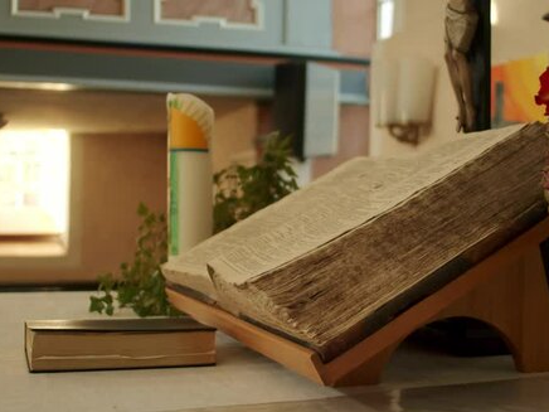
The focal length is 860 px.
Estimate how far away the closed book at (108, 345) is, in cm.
101.4
